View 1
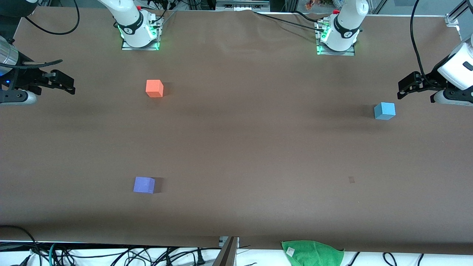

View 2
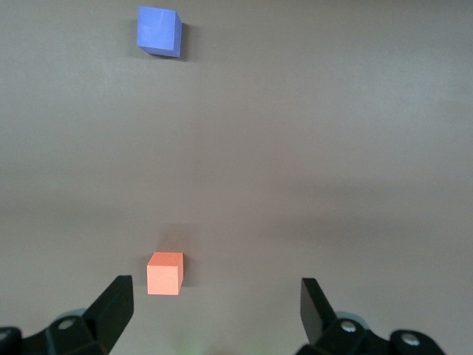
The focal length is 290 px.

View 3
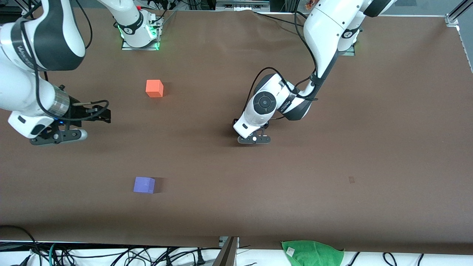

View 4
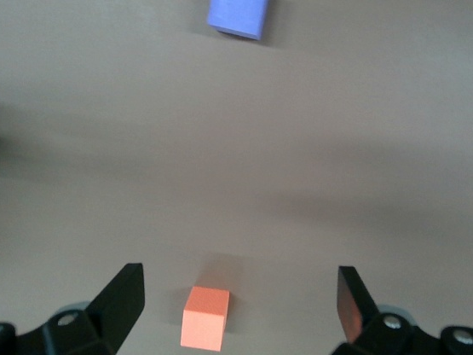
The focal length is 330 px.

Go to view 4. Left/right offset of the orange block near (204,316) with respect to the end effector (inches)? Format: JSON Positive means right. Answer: {"right_in": -3.0}
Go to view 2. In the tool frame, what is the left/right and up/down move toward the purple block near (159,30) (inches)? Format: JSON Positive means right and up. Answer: {"right_in": -4.5, "up_in": 10.3}
